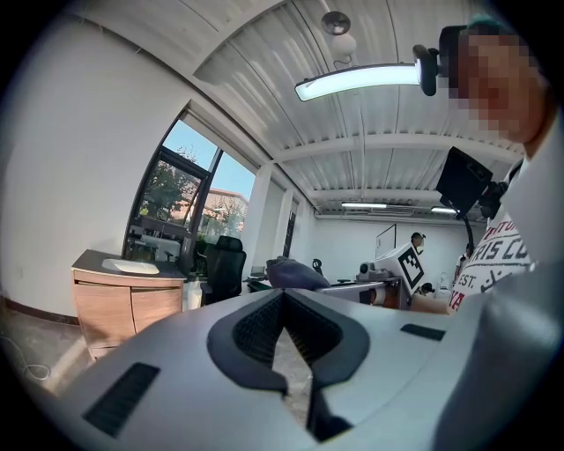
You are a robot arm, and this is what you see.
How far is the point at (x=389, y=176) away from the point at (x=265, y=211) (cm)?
From the point at (x=389, y=176) to the point at (x=265, y=211) it is 291.3 centimetres.

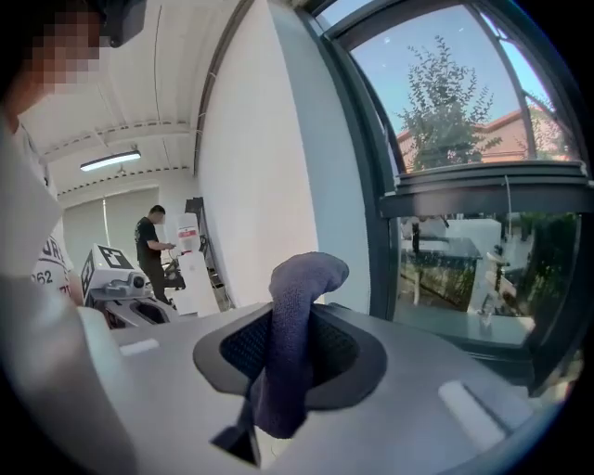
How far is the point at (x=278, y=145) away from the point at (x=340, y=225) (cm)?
From the point at (x=278, y=145) to the point at (x=340, y=225) it is 25.0 centimetres.

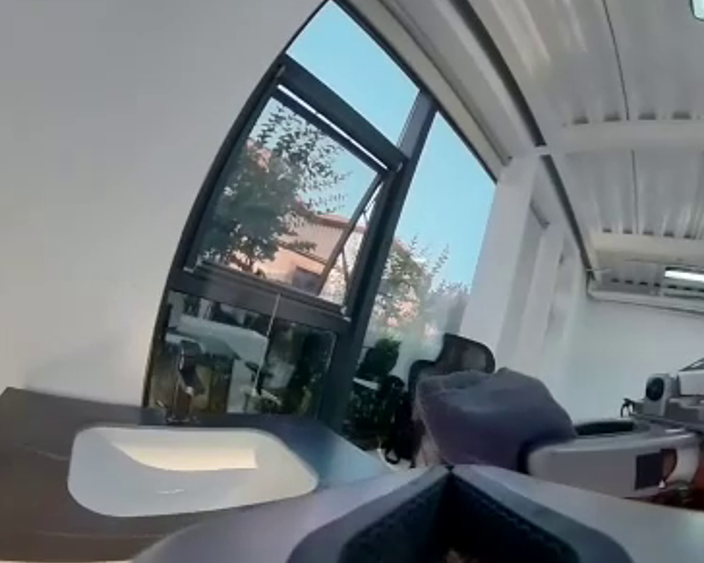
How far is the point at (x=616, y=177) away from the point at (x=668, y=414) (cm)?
From the point at (x=616, y=177) to the point at (x=668, y=414) it is 297.1 centimetres.

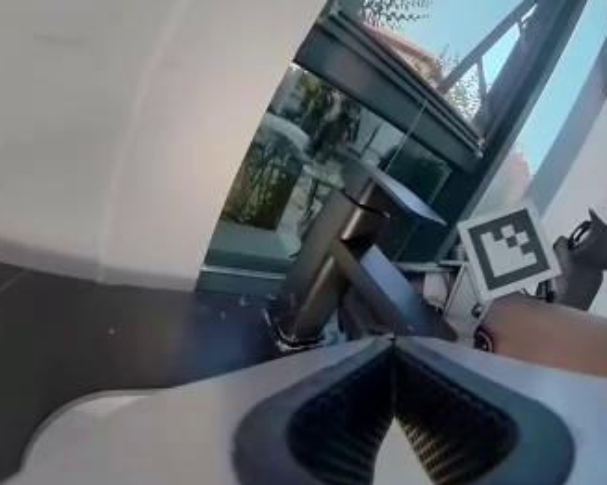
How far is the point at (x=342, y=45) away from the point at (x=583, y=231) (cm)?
From the point at (x=342, y=45) to the point at (x=583, y=231) it is 96.4 centimetres.

